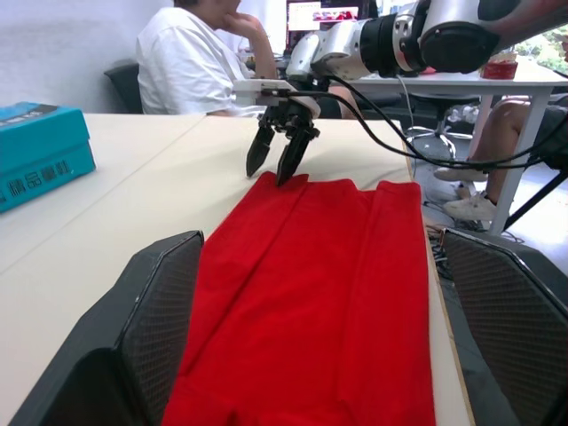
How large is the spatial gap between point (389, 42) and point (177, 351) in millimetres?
391

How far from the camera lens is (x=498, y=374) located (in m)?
0.076

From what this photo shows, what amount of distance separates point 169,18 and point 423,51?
0.802 metres

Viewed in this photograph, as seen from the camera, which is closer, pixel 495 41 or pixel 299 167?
pixel 495 41

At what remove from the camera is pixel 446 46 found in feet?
1.090

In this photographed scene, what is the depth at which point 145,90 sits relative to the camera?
0.979 meters

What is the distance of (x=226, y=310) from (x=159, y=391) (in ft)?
0.650

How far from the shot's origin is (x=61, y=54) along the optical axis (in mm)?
802

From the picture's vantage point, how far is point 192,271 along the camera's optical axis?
0.090 metres

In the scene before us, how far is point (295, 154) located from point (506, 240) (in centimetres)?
35.9

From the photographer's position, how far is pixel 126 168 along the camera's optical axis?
53.2cm

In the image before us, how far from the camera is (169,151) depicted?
58.5cm

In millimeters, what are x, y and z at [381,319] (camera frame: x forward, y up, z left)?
(250, -78, -70)

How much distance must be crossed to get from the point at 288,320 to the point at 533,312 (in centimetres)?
20.2

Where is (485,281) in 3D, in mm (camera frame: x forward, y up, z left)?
(79, -16, -46)

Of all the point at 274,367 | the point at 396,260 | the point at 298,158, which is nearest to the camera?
the point at 274,367

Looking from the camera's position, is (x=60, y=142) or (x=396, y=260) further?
(x=60, y=142)

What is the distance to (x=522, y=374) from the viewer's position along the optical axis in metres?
0.068

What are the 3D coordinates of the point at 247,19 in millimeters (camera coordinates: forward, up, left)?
(986, 544, 104)

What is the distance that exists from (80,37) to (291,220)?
0.811 m

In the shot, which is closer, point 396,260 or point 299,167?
point 396,260

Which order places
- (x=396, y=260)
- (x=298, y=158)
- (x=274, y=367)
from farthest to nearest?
(x=298, y=158) > (x=396, y=260) > (x=274, y=367)

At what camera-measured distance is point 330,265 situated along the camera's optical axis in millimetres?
304
